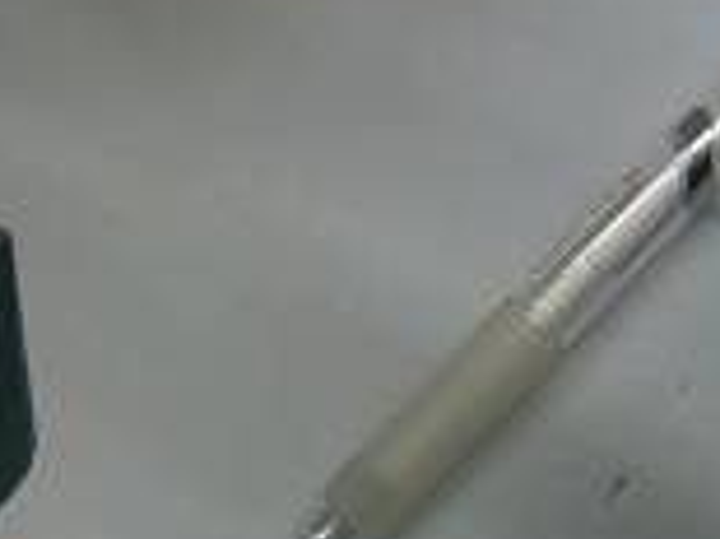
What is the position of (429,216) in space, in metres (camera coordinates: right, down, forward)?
(0.012, -0.009, 0.165)

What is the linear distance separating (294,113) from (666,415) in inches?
3.16

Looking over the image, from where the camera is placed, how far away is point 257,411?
162 millimetres

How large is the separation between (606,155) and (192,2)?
3.27 inches

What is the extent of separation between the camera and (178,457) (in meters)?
0.163

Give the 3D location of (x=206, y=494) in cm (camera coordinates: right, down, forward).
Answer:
(-2.3, 3.5, 16.0)

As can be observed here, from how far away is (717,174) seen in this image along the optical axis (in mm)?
153

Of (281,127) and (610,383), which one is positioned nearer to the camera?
(610,383)

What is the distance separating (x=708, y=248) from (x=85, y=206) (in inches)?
4.18

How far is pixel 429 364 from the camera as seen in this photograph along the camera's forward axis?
0.158m

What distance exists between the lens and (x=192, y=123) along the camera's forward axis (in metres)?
0.181

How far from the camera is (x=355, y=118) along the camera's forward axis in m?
0.174

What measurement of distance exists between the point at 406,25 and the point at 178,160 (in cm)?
4.7

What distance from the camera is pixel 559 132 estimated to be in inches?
6.48

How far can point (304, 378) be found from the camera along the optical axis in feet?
0.532
